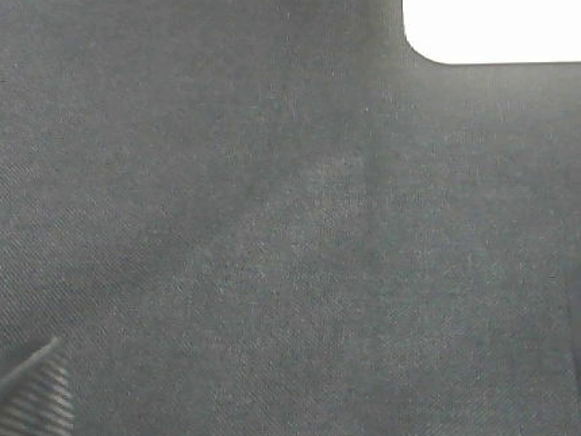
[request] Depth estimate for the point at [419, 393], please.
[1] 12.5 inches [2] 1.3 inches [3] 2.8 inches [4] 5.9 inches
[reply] [1]
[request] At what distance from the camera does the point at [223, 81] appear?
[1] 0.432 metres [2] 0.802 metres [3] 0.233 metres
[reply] [1]
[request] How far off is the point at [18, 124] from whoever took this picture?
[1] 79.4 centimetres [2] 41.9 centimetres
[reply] [2]
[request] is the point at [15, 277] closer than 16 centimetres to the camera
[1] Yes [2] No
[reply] [2]
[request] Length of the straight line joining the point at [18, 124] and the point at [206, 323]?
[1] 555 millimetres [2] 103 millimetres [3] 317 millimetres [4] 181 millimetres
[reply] [4]
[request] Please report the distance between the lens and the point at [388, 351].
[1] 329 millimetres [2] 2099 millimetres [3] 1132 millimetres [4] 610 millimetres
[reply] [1]
